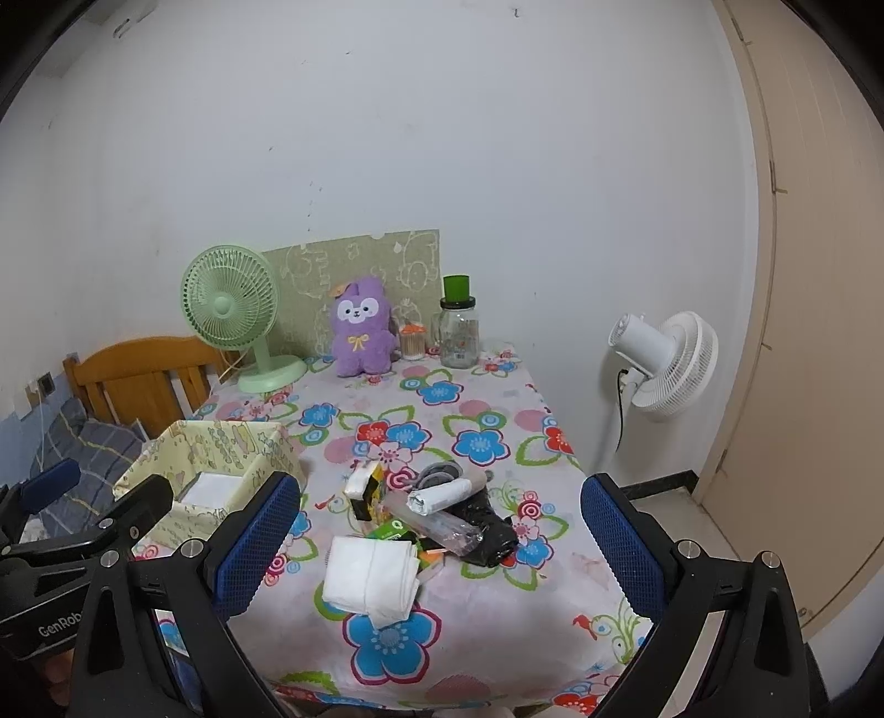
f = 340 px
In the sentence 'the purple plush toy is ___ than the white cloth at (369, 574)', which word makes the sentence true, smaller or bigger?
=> bigger
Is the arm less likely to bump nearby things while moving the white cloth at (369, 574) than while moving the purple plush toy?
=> yes
